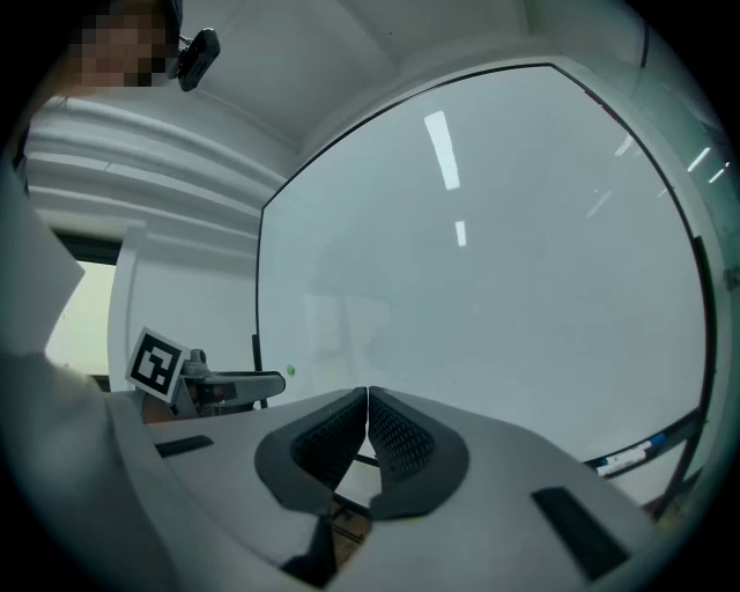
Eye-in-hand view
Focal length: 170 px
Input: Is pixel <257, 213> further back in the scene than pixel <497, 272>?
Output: yep
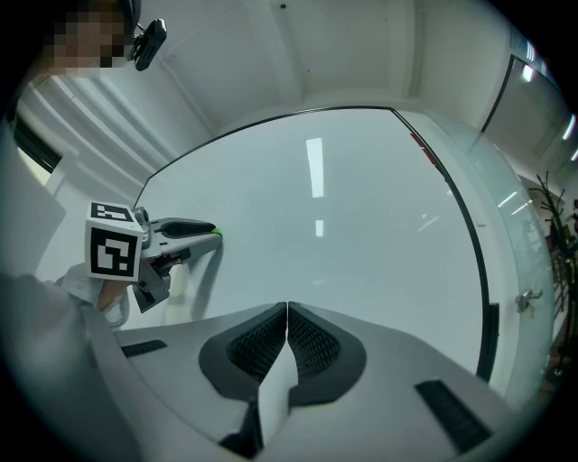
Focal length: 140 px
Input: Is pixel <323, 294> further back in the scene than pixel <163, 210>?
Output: nope
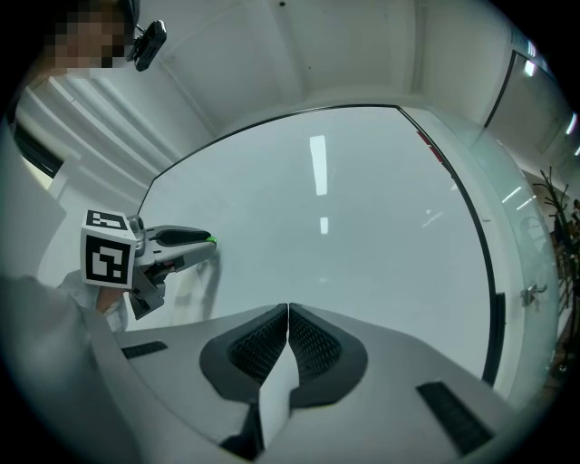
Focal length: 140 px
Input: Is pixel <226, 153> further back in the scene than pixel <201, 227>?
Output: yep
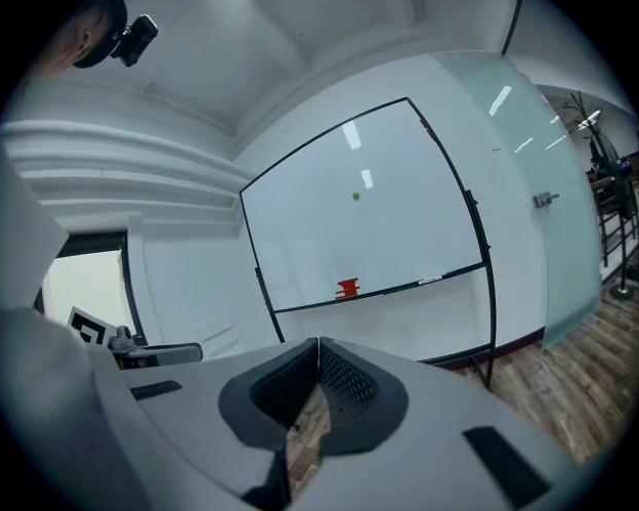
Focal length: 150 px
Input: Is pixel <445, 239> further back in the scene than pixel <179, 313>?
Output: nope
